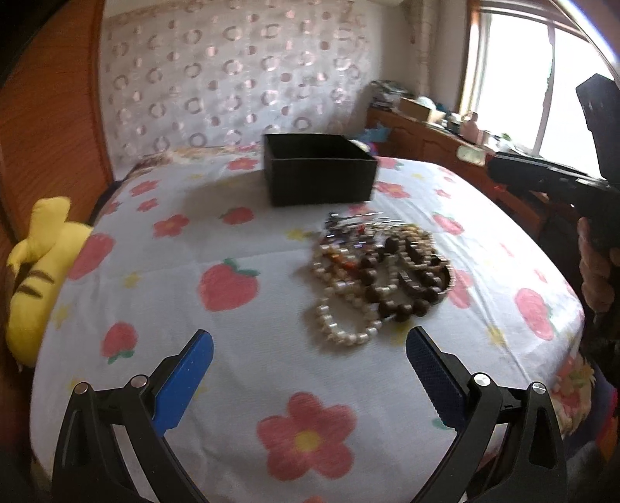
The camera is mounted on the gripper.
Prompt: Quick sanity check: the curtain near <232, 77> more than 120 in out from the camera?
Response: No

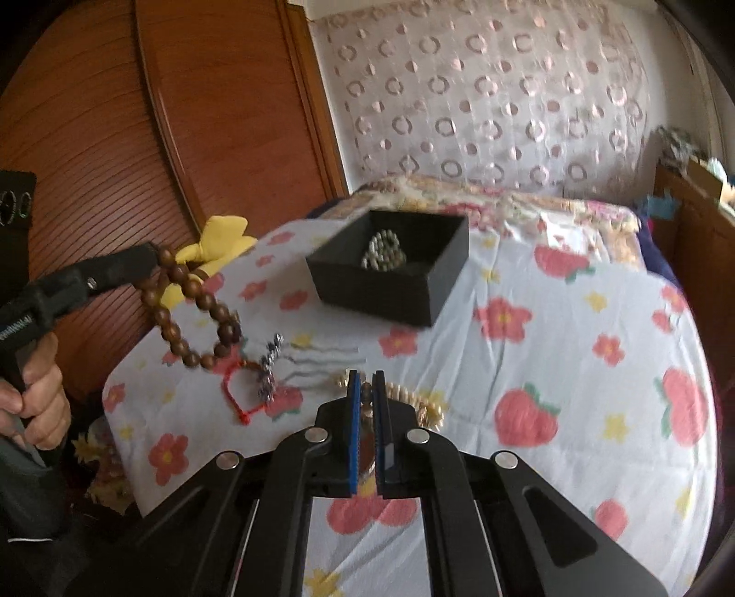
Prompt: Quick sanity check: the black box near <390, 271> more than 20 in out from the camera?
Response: No

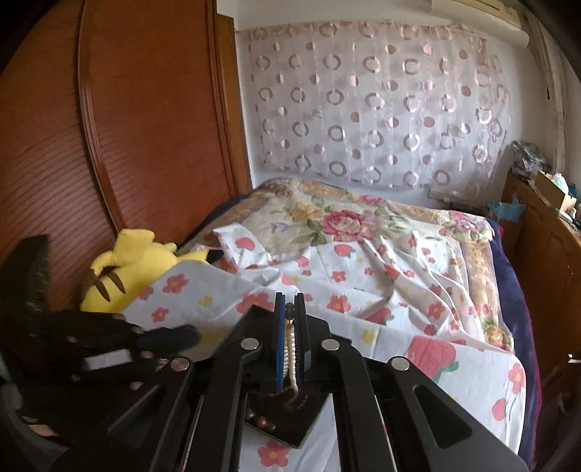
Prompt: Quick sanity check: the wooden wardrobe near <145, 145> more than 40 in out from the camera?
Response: No

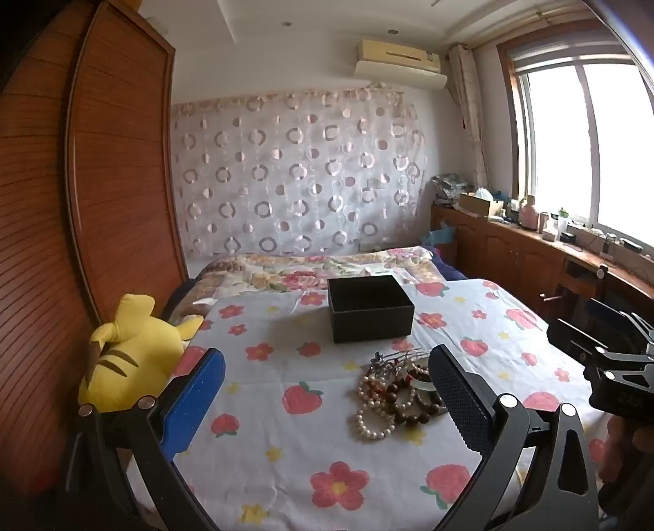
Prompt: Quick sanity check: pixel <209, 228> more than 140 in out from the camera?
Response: No

